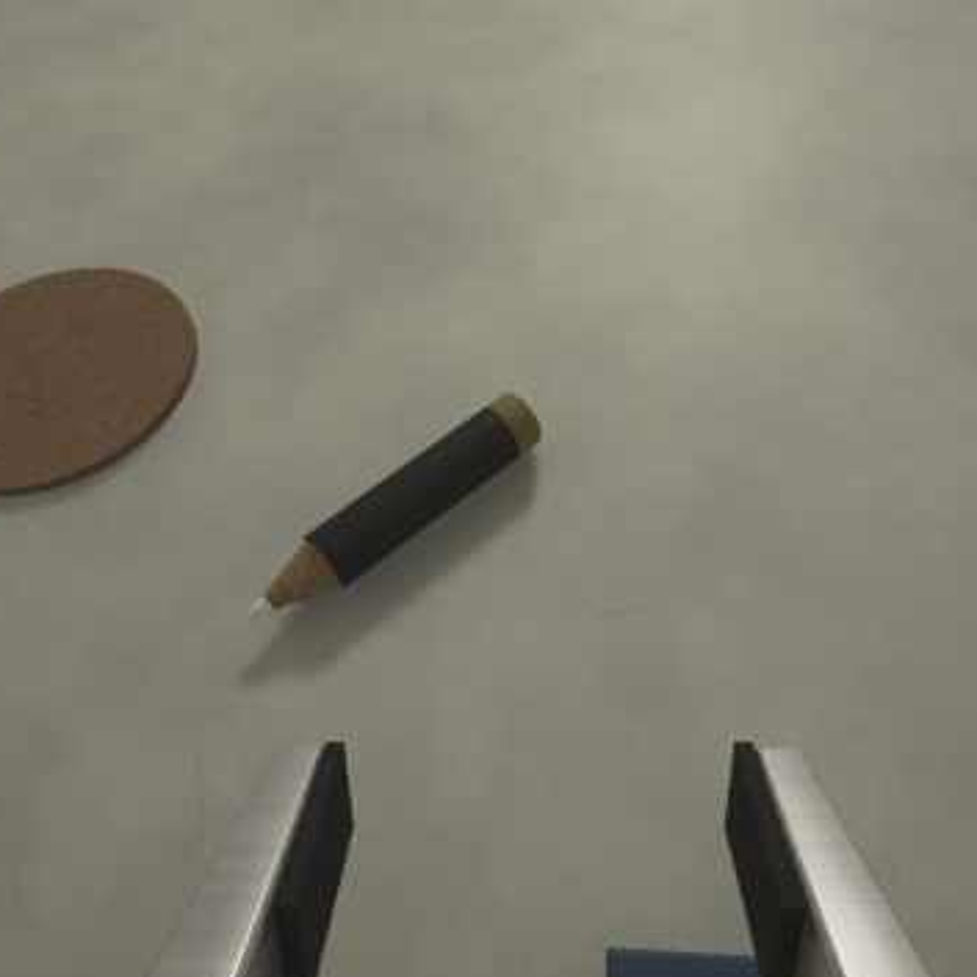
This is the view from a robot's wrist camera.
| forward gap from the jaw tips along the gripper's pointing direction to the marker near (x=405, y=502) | 0.142 metres |
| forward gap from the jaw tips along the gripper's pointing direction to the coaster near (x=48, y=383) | 0.207 metres |
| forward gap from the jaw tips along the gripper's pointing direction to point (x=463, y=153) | 0.300 metres |
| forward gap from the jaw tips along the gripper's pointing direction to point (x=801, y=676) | 0.106 metres |
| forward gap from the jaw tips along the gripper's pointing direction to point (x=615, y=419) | 0.181 metres |
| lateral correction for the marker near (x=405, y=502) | Left |
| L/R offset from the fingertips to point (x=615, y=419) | 0.023 metres to the right |
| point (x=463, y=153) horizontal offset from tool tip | 0.029 metres to the left |
